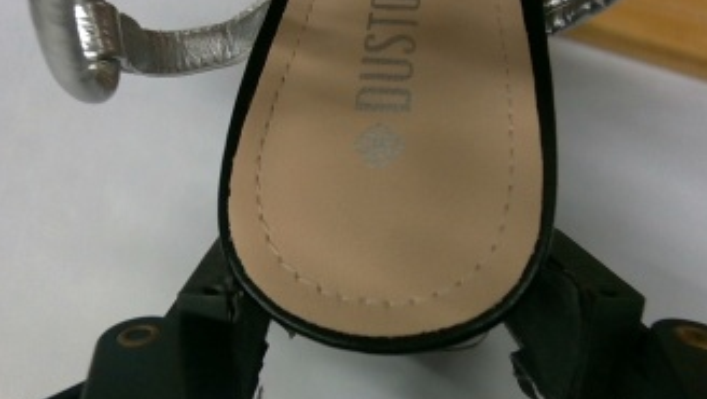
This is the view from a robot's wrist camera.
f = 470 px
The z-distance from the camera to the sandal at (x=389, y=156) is 75 millimetres.
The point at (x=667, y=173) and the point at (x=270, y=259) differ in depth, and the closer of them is the point at (x=270, y=259).
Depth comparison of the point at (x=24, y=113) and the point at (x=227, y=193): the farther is the point at (x=24, y=113).
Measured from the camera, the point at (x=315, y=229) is 71 millimetres away.
